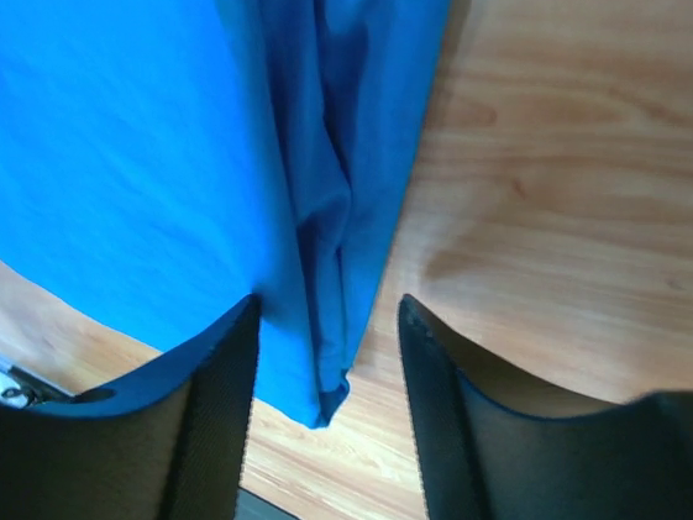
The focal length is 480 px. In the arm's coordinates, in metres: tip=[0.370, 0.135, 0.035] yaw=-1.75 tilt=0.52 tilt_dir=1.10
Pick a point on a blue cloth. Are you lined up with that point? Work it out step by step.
Blue cloth: pixel (183, 125)
Going straight down, the gripper lands at: (337, 295)
Gap right in the picture ≈ -0.044 m
Gap up in the picture ≈ 0.052 m
Picture right, in the arm's axes = (cos(yaw), sin(yaw)) = (cos(-1.75), sin(-1.75)) = (-0.178, -0.984)
Picture up, in the arm's axes = (-sin(yaw), cos(yaw)) = (0.984, -0.178)
Move = gap right * picture right + gap up * picture up = -0.044 * (-0.178, -0.984) + 0.052 * (0.984, -0.178) = (0.059, 0.034) m
New position = tip + move = (0.370, 0.135) + (0.059, 0.034) = (0.429, 0.169) m
Distance to move = sqrt(0.059^2 + 0.034^2) = 0.068 m
Lined up (within 0.02 m)? 0.068 >= 0.02, so no
